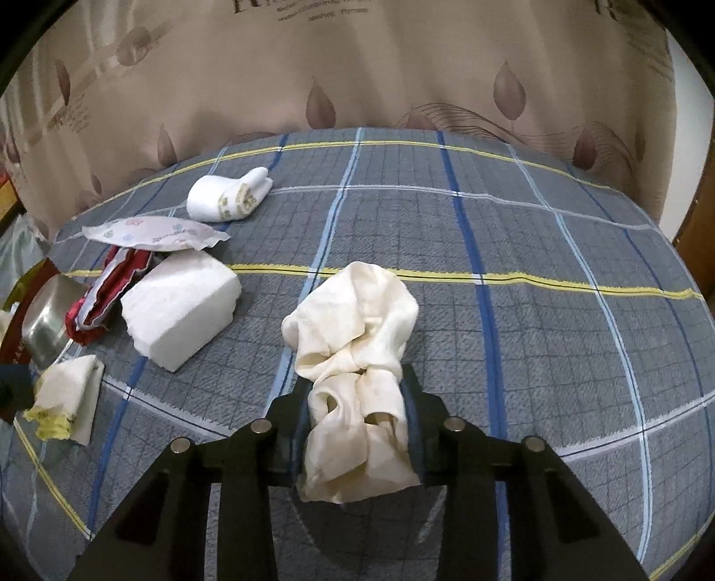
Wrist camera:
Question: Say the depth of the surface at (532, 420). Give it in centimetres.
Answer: around 10.0 cm

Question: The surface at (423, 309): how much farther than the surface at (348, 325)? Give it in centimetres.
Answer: around 4.3 cm

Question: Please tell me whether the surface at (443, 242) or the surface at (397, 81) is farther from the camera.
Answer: the surface at (397, 81)

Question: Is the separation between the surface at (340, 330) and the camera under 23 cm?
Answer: yes

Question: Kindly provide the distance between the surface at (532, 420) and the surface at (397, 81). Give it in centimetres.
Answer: around 37.9 cm

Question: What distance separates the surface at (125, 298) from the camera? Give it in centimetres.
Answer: around 13.6 cm

